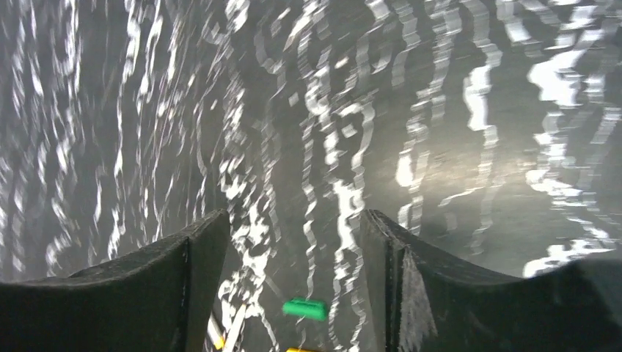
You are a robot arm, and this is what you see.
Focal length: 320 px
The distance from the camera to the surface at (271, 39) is 34.0 centimeters.
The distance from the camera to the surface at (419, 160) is 27.3 centimeters.
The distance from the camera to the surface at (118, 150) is 42.5 centimeters.
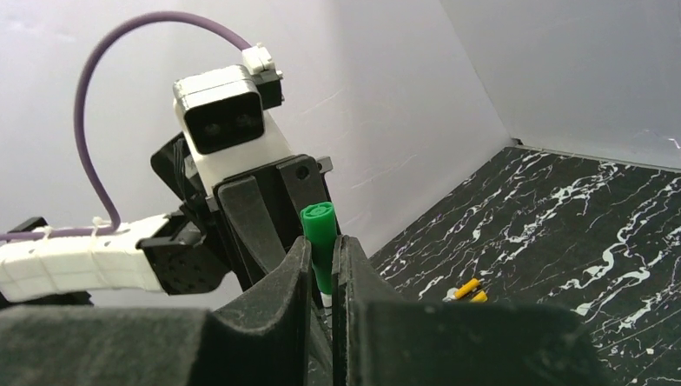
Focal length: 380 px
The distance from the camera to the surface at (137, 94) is 67.9 centimeters.
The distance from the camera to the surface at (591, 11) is 51.6 centimeters.
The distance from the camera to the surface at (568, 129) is 68.6 centimeters.
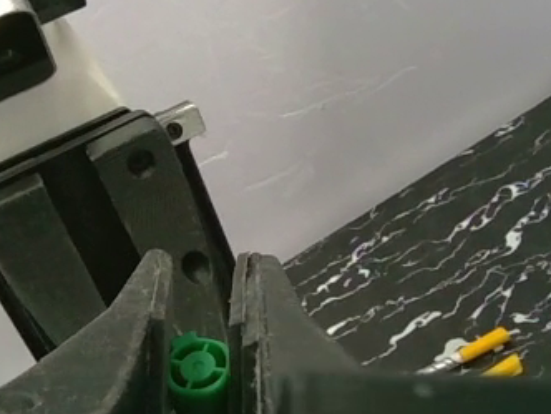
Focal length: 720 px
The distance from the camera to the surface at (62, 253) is 19.4 centimeters.
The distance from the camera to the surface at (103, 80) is 21.3 centimeters.
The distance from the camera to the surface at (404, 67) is 81.5 centimeters.
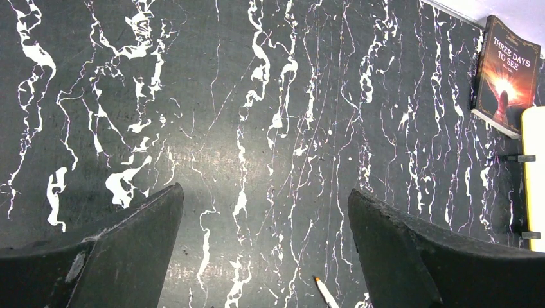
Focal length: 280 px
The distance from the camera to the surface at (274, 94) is 34.4 centimeters.
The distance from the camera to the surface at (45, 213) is 24.5 centimeters.
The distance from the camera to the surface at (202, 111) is 30.7 centimeters.
